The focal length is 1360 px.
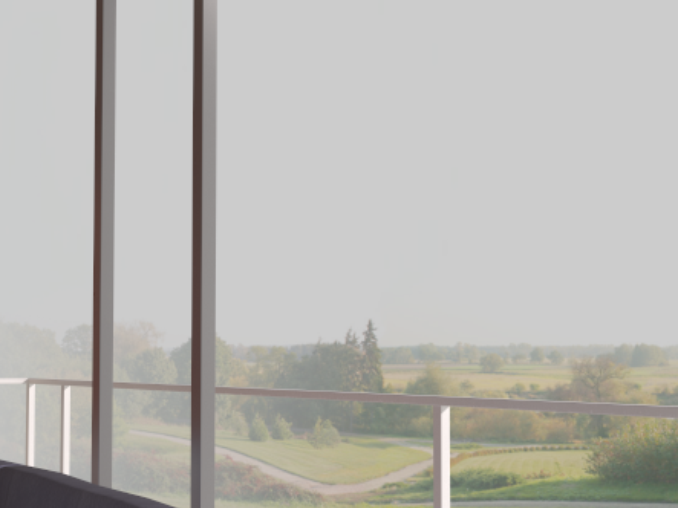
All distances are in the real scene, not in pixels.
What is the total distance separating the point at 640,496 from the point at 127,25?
11.6m

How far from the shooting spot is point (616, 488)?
21.7 m

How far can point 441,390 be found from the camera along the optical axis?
72.7 ft

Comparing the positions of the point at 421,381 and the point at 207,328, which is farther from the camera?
the point at 421,381

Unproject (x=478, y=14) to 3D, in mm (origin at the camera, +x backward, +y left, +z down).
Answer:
(-22544, -2288, -3942)

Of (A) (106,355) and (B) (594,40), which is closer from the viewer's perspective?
(A) (106,355)

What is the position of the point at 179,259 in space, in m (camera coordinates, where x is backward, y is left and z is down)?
(-22.86, 2.69, 0.09)

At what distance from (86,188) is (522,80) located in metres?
7.56

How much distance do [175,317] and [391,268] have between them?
3731 millimetres

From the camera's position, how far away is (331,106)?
22.7 m

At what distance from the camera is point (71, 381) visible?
566 centimetres

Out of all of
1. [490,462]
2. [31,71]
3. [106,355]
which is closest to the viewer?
[106,355]

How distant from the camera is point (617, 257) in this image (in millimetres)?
21957

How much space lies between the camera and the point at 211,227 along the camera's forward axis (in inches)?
120

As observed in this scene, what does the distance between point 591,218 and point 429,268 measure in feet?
8.95

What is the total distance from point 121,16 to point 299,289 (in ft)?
18.5

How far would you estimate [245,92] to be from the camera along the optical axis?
2293cm

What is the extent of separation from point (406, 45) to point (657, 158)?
448cm

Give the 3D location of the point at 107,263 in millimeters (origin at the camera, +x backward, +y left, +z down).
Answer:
(-3448, 590, 25)

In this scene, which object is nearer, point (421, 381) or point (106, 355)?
point (106, 355)

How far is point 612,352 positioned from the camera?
21854mm

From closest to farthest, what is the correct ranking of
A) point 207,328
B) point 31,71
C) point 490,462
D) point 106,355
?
point 207,328 → point 106,355 → point 490,462 → point 31,71

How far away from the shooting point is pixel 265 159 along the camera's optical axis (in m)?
22.8
